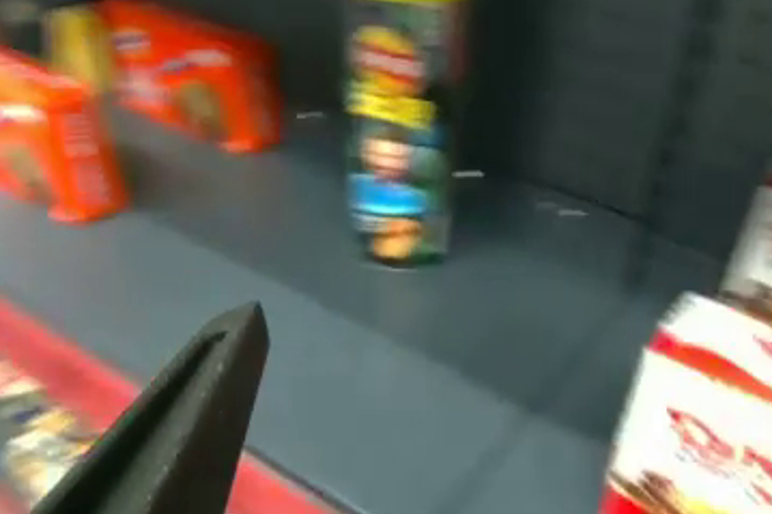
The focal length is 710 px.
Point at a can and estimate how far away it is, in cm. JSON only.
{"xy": [405, 9], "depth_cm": 41.4}
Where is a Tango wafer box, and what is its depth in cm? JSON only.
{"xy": [732, 512], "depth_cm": 31.2}
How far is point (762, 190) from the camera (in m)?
0.473
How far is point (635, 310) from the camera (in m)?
0.526
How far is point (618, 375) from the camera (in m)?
0.472
